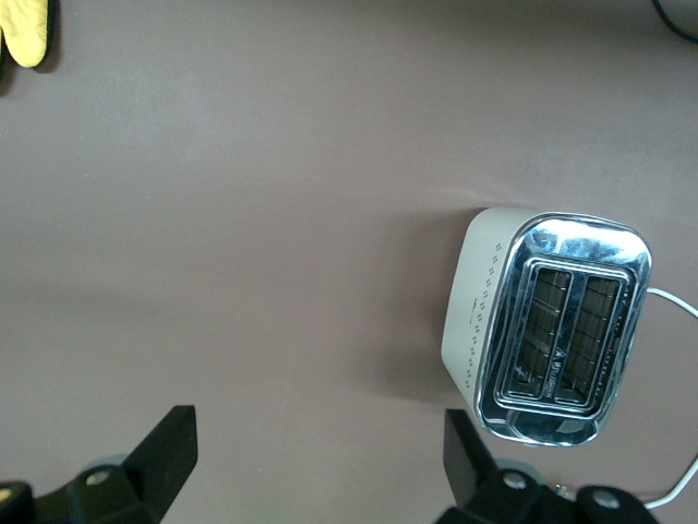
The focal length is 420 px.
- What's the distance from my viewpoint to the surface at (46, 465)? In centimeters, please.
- ~63.9 cm
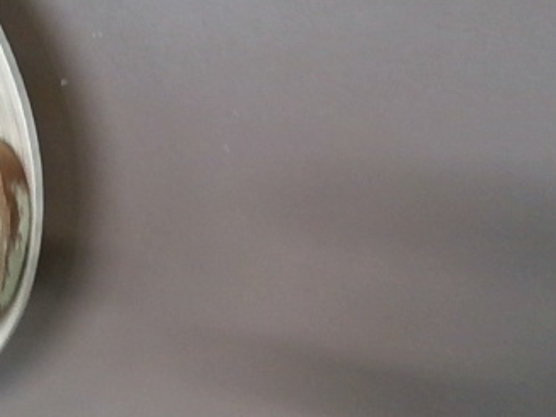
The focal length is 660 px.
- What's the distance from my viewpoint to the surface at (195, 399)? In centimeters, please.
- ~34.4 cm
